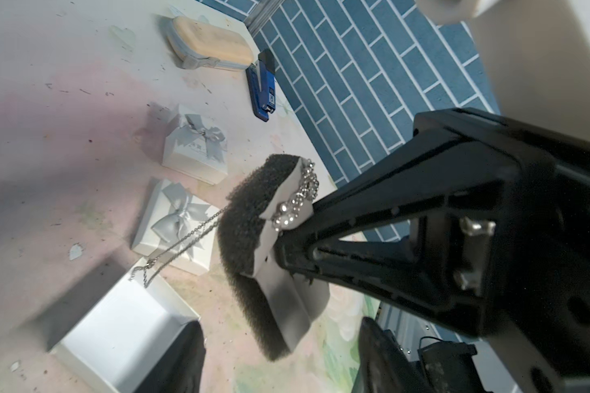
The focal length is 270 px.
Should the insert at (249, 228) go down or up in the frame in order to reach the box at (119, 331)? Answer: down
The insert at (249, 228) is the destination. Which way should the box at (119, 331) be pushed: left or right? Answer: right
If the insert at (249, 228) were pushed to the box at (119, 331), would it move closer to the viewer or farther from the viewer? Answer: farther
